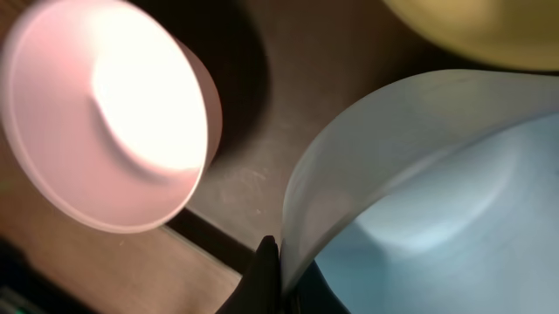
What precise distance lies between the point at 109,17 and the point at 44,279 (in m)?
0.25

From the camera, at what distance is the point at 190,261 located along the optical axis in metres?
0.21

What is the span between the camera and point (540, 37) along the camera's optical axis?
0.13 metres

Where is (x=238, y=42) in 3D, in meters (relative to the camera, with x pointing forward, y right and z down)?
(0.167, -0.023, -0.067)

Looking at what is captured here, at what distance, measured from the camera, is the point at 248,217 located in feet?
0.64

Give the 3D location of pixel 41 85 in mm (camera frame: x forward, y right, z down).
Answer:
(160, -134, -40)

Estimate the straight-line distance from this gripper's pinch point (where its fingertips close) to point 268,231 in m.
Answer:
0.10

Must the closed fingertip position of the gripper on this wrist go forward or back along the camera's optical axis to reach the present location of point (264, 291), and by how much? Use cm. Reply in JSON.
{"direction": "back", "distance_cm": 3.2}

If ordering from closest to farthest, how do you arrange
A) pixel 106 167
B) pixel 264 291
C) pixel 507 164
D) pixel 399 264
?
1. pixel 264 291
2. pixel 507 164
3. pixel 399 264
4. pixel 106 167

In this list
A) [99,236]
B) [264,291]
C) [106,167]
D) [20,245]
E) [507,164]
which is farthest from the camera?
[20,245]

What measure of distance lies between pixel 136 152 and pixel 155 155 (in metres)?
0.01

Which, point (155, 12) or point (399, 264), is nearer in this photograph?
point (399, 264)

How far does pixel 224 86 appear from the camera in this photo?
176mm

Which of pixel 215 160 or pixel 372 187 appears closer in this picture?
pixel 372 187

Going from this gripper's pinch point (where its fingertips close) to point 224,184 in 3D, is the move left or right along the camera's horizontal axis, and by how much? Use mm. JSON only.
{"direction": "left", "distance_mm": 35}

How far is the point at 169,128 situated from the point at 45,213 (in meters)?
0.15

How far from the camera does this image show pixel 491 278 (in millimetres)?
126

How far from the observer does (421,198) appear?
0.13 m

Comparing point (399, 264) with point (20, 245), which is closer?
point (399, 264)

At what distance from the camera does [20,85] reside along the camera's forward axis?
15.3 cm

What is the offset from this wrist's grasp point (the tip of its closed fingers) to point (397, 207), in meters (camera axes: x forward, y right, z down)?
(0.041, 0.058, -0.010)

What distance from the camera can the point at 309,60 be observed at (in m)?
0.16

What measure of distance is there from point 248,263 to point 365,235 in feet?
0.32

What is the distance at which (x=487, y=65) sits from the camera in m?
0.14

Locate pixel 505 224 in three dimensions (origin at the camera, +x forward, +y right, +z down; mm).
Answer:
(125, 101, 31)

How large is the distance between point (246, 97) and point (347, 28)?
6.9 cm
